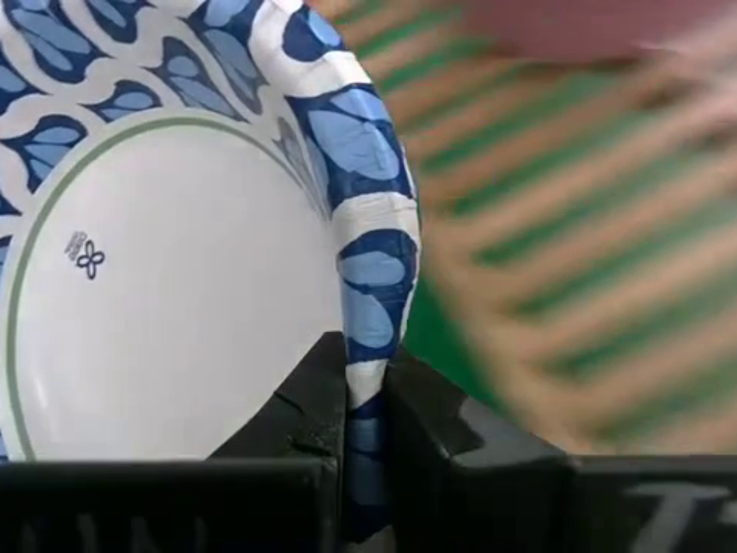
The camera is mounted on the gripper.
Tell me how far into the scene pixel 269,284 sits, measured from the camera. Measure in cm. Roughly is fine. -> The camera is 13 cm from pixel 269,284.
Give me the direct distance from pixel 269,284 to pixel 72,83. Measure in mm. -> Looks like 86 mm.
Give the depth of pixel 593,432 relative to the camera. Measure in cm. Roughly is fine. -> 20 cm or so.
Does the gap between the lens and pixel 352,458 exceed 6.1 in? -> no
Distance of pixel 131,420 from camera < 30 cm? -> yes
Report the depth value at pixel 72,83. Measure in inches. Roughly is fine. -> Roughly 5 in.
